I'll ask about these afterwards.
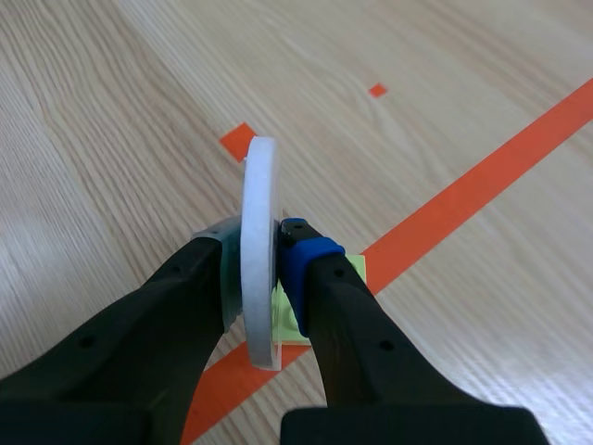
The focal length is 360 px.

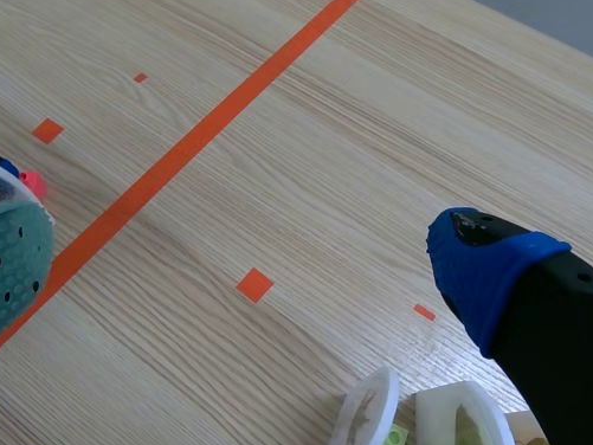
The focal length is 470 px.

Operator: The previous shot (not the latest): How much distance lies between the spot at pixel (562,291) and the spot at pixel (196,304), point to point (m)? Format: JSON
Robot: {"value_m": 0.174}
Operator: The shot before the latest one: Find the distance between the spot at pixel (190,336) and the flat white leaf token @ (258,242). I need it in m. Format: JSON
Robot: {"value_m": 0.028}
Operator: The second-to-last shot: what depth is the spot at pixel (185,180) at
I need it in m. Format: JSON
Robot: {"value_m": 0.195}
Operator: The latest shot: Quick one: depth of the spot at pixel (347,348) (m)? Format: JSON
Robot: {"value_m": 0.317}
